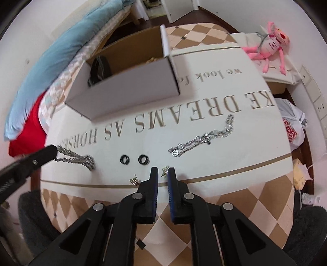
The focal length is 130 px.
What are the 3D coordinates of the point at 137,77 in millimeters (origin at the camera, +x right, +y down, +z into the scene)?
(-31, -67, 142)

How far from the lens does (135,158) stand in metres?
0.17

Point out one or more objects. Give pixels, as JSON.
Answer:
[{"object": "thinner silver chain", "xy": [205, 137]}, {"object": "small silver earring", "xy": [165, 171]}, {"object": "pink plush toy", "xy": [268, 46]}]

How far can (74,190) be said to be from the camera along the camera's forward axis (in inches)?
6.95

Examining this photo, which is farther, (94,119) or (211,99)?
(94,119)

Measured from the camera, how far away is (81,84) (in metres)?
0.20

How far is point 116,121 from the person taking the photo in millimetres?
198

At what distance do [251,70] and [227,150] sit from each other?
156mm

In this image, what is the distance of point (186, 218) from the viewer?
2.48 inches

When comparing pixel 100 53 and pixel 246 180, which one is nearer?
pixel 246 180

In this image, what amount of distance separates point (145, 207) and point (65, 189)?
0.23 meters

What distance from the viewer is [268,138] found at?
12.2 centimetres

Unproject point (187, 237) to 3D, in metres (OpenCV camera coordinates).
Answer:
(0.030, 0.122, 0.109)

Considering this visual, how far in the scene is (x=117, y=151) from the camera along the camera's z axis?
177mm

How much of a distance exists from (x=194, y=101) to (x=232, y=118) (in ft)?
0.18

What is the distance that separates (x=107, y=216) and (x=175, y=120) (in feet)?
0.45

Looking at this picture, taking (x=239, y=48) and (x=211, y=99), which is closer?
(x=211, y=99)

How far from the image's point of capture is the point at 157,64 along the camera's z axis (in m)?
0.12
